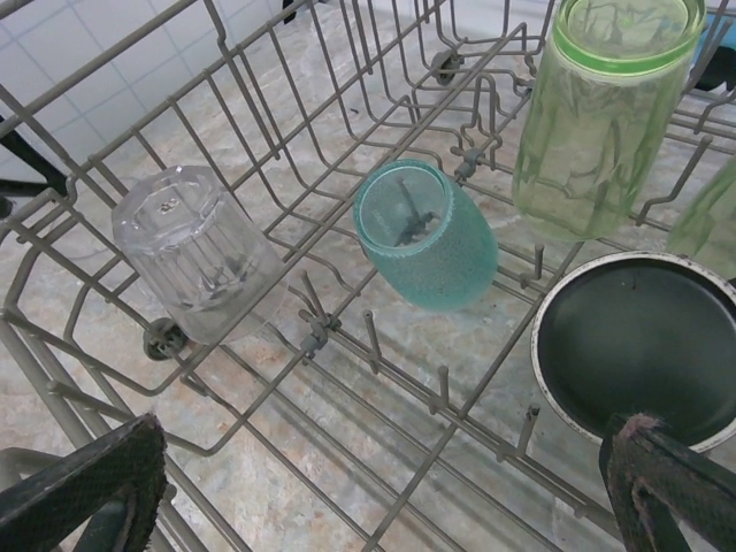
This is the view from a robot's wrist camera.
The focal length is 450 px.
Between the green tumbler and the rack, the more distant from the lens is the rack.
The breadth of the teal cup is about 6.2 centimeters.
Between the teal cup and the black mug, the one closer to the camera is the black mug.
